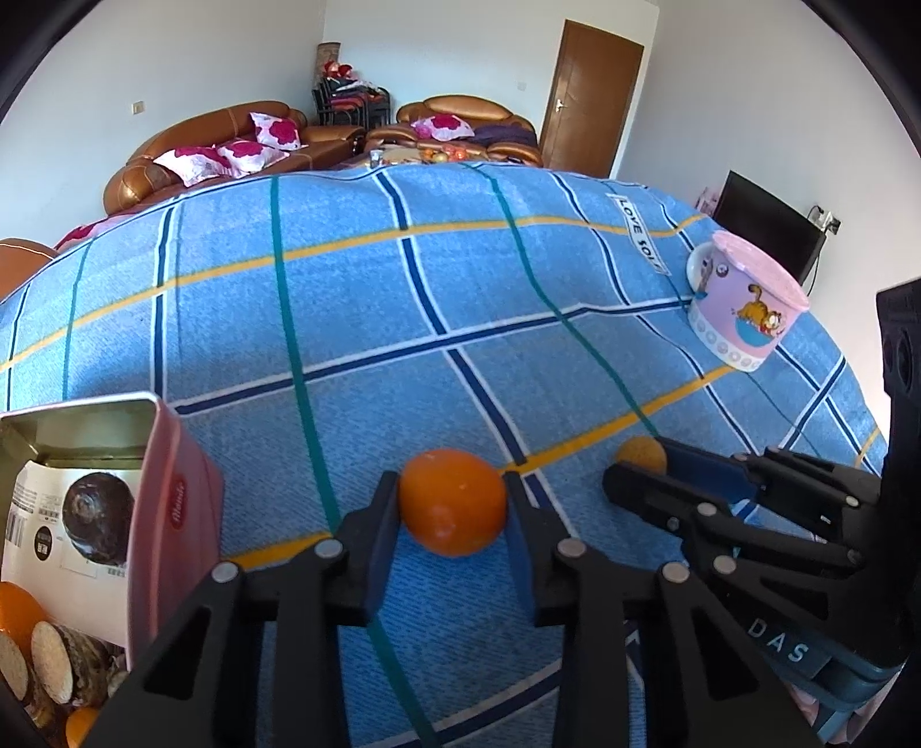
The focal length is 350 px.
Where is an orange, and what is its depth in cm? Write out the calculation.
Position in the image: (452, 494)
Edge pixels: (399, 503), (505, 503)
Size in the image = 505 - 399 = 106 px
True size: about 3.3 cm
Distance = focal length * true size / size in the image = 350 * 3.3 / 106 = 10.9 cm
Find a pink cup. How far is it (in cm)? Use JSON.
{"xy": [746, 302], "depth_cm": 18.2}
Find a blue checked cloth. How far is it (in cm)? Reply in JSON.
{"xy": [426, 331], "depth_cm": 18.6}
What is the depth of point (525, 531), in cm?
8.6
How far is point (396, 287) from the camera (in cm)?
19.5
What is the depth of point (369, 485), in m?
0.129
